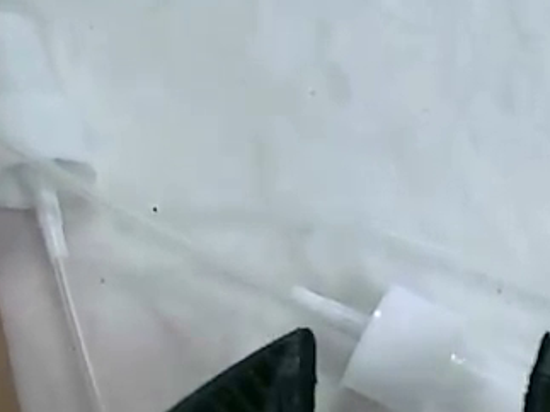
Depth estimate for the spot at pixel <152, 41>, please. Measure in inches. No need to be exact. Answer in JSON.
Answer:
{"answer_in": 8}
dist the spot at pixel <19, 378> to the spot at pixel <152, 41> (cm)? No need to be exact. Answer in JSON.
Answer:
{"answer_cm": 9}
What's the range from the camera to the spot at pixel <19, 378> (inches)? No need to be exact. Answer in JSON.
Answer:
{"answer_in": 7}
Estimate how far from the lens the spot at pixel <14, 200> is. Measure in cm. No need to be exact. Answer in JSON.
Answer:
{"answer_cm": 19}
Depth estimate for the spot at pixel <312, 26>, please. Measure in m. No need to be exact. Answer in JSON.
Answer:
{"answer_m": 0.20}
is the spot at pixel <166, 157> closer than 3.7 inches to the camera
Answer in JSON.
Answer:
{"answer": false}
